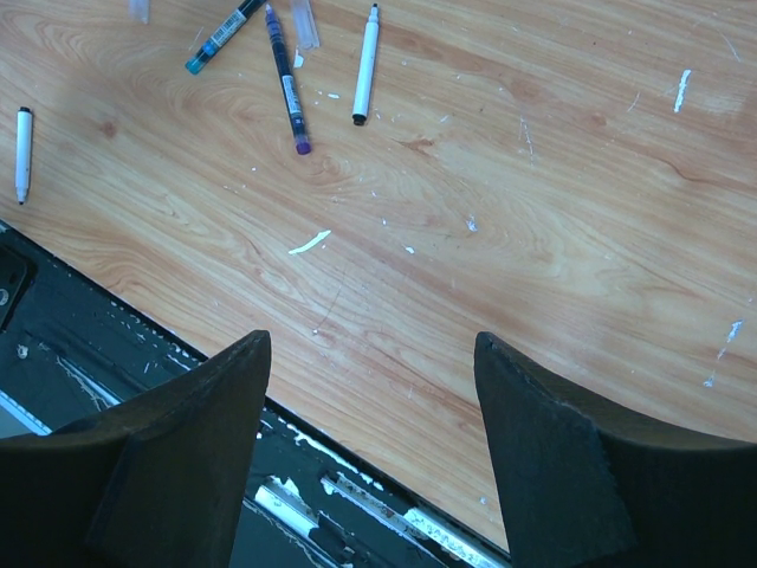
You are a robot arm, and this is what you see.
Does the white pen @ (x=25, y=115) lie closer than 80 cm to the tips of the claw? Format: JSON
=> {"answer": true}
